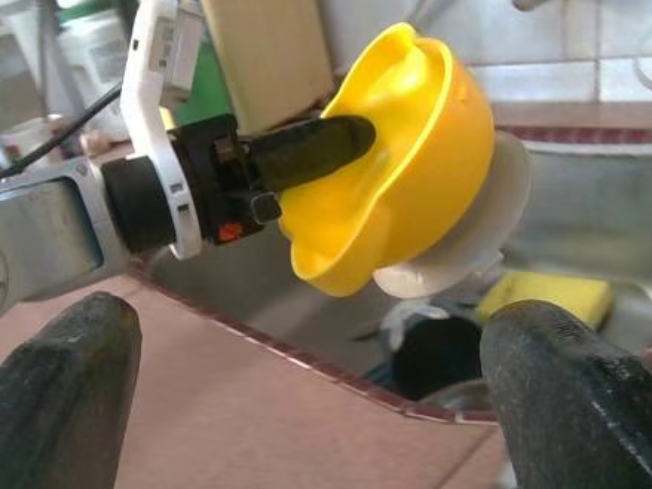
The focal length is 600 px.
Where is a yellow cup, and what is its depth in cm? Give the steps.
Location: (367, 217)
Edges: (314, 284), (458, 63)
Apparent size = √((458 − 314)² + (284 − 63)²) = 264 px
Actual size ≈ 11.1 cm
Distance = focal length × actual size / apparent size = 600 × 11.1 / 264 = 25.2 cm
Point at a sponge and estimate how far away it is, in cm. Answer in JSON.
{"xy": [585, 296], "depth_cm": 50.9}
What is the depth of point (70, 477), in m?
0.068
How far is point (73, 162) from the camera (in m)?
0.270
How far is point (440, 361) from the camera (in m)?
0.456
